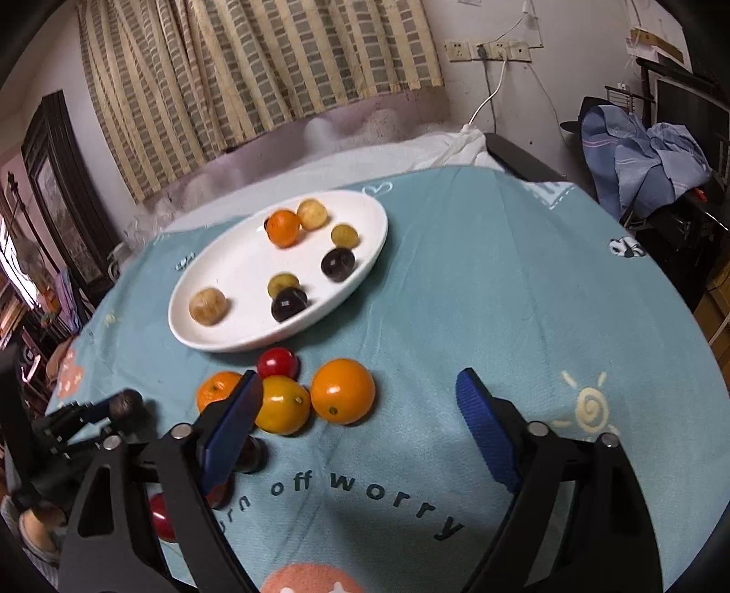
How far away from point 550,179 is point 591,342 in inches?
10.98

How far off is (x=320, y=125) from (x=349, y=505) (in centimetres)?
110.9

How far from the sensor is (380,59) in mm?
616

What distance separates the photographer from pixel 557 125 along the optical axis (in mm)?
769

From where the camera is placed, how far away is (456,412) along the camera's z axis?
0.442 ft

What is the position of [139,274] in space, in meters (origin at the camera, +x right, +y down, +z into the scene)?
(-0.480, -0.052, 0.467)

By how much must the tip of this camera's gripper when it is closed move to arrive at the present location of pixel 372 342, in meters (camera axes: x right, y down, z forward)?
(0.007, -0.005, 0.066)

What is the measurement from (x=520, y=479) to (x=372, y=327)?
0.512 feet

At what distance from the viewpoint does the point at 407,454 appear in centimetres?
13.2

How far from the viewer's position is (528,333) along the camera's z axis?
0.461 feet

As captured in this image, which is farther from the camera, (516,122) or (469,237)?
(516,122)

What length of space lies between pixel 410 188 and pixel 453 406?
0.877 feet

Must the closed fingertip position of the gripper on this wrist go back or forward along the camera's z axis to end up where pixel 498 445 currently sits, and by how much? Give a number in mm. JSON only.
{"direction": "back", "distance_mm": 59}

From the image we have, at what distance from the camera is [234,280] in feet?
1.023

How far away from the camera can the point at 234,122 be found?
76.1 cm

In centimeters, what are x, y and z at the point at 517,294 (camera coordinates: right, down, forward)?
(10.1, -0.2, 16.2)

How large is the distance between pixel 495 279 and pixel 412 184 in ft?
0.658

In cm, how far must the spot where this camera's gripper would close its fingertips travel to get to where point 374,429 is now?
4.4

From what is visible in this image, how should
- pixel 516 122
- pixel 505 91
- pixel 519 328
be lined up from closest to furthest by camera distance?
pixel 519 328
pixel 505 91
pixel 516 122

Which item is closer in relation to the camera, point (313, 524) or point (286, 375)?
point (313, 524)

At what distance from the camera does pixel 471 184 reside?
0.282 m

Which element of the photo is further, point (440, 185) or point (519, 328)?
point (440, 185)

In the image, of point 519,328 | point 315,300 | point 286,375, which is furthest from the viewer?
point 315,300

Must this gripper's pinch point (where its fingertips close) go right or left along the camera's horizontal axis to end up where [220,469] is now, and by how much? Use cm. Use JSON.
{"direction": "left", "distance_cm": 4.4}

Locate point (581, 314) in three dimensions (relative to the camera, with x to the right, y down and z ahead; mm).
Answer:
(144, 11, 142)

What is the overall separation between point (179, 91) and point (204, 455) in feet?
3.919

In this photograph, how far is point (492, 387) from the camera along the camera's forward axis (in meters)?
0.133
